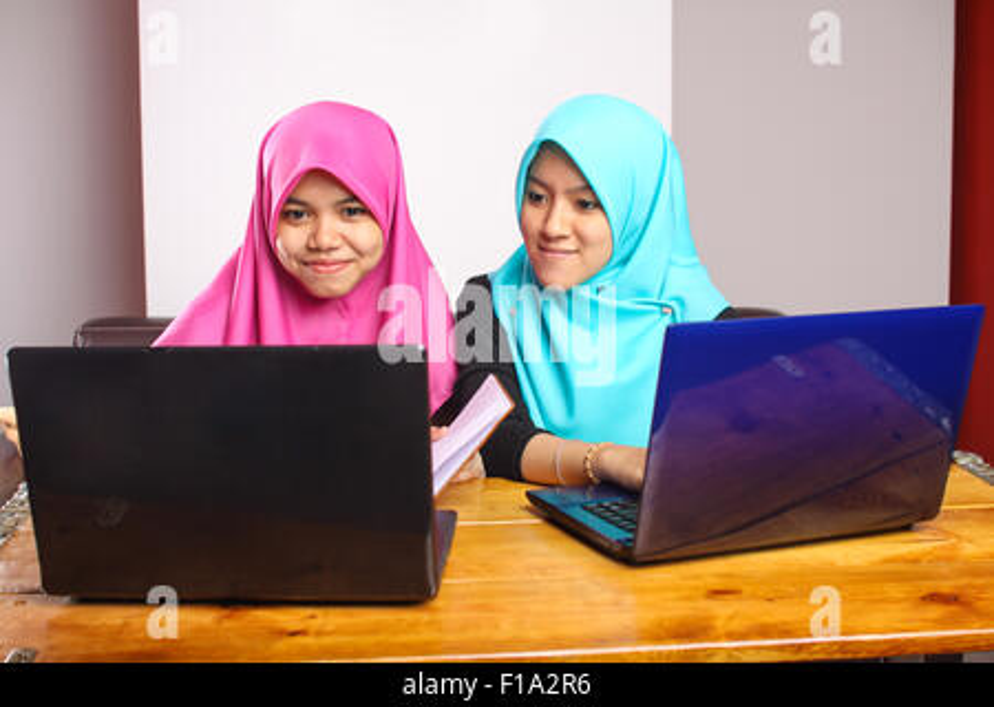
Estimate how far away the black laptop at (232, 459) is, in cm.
57.0
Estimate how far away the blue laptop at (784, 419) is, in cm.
67.6
